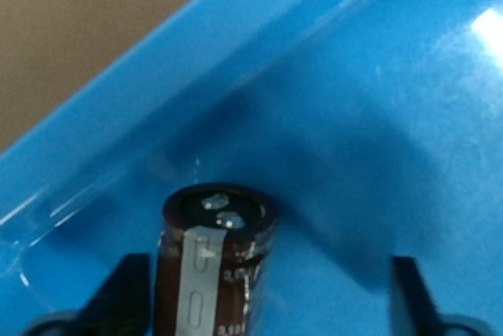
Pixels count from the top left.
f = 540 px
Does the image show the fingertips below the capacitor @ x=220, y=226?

yes

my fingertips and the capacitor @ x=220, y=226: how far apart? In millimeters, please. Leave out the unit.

50

